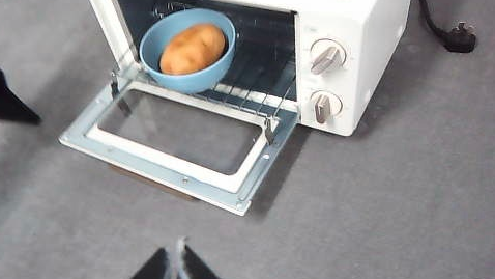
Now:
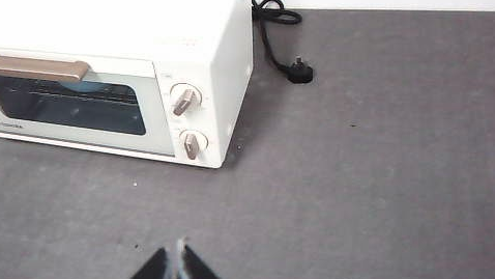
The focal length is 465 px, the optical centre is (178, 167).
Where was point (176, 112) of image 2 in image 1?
[314, 70]
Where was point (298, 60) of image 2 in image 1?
[460, 26]
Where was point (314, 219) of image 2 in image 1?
[451, 207]
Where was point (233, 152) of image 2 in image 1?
[366, 121]
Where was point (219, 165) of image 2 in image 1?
[349, 133]
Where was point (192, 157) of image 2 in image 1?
[320, 120]
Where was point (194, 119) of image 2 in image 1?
[331, 80]
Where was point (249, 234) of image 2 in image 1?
[372, 212]
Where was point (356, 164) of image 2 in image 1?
out of view
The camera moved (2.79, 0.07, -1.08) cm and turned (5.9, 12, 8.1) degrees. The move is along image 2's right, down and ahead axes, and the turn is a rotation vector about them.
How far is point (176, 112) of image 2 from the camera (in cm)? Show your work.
Match in image 1: (314, 70)
Lens distortion: small
Corrected for the turn = (314, 70) rotated by (-5.9, -12, -8.1) degrees = (201, 111)
Disparity in x = 201 - 176 = 25 px
Pixels from centre = 201 - 178 = 23 px
Depth = (focal length * move right - pixels from centre * move ahead) / disparity = (465 * 2.79 - 23 * (-1.08)) / 25 = (1297.35 - (-24.84)) / 25 = 1322.19 / 25 = 52.9 cm
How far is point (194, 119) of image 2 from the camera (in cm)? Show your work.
Match in image 1: (331, 80)
Lens distortion: small
Corrected for the turn = (331, 80) rotated by (-5.9, -12, -8.1) degrees = (218, 119)
Disparity in x = 218 - 194 = 24 px
Pixels from centre = 218 - 178 = 40 px
Depth = (focal length * move right - pixels from centre * move ahead) / disparity = (465 * 2.79 - 40 * (-1.08)) / 24 = (1297.35 - (-43.2)) / 24 = 1340.55 / 24 = 55.9 cm
